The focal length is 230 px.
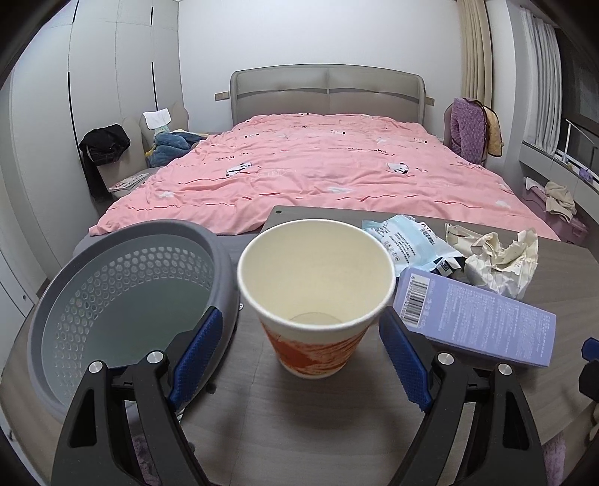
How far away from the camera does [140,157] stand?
1.24 meters

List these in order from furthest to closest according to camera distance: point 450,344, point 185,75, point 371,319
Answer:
point 185,75
point 450,344
point 371,319

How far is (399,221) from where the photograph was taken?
216 millimetres

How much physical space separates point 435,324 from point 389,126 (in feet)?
6.17

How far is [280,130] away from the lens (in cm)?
138.9

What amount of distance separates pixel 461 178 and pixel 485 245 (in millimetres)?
741

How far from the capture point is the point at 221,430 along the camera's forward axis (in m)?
0.10

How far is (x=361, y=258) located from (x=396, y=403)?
0.10m

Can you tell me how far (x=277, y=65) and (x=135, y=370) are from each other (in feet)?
8.20

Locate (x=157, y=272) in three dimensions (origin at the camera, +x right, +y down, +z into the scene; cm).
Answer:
(-20.7, 2.5, 28.6)

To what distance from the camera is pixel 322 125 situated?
1.54m

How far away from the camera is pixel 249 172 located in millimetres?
713

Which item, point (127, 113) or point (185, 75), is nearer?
point (127, 113)

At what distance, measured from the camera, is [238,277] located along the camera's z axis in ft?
0.31

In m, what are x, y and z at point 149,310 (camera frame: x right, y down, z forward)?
(-0.239, 0.086, 0.300)

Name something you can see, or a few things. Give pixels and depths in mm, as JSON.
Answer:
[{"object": "empty grey perforated basket", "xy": [124, 299], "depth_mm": 268}, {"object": "worktop", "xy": [261, 418], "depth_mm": 112}]

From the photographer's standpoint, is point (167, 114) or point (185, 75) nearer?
point (167, 114)

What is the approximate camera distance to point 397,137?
49.37 inches
